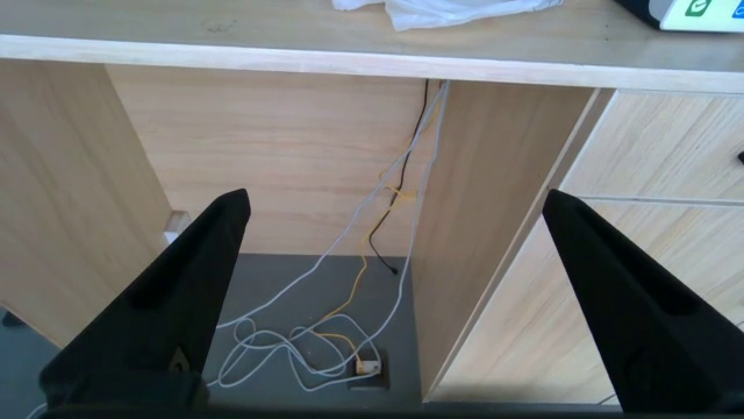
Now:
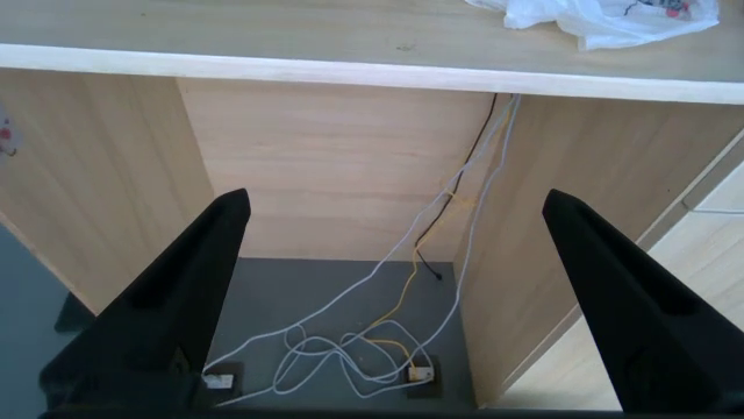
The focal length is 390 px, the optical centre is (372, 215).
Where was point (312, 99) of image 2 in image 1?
[244, 91]
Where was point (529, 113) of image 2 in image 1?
[455, 104]
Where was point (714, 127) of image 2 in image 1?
[566, 110]
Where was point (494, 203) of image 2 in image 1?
[434, 195]
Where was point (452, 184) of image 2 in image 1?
[392, 177]
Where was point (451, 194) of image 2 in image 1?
[394, 188]
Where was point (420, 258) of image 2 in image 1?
[374, 253]
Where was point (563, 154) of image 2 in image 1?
[476, 143]
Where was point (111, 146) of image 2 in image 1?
[17, 136]
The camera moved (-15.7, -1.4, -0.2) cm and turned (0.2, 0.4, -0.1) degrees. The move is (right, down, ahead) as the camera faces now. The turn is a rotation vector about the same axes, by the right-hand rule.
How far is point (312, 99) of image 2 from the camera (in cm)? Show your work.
Match in image 1: (244, 91)
Lens distortion: small
Without the rotation = (244, 91) rotated by (-0.2, -0.4, 0.1) degrees = (241, 92)
Shift in x = 241 - 312 = -71 px
Pixels from centre = 241 - 372 = -131 px
Depth = (focal length * move right - pixels from centre * move ahead) / shift = (390 * (-15.7) - (-131) * (-0.2)) / (-71) = (-6123 - 26.2) / (-71) = -6149.2 / (-71) = 86.6 cm
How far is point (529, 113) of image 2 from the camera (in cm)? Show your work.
Match in image 1: (455, 104)
Lens distortion: small
Without the rotation = (455, 104) rotated by (-0.2, -0.4, 0.1) degrees = (452, 106)
Shift in x = 452 - 529 = -77 px
Pixels from centre = 452 - 372 = 80 px
Depth = (focal length * move right - pixels from centre * move ahead) / shift = (390 * (-15.7) - 80 * (-0.2)) / (-77) = (-6123 - (-16)) / (-77) = -6107 / (-77) = 79.3 cm
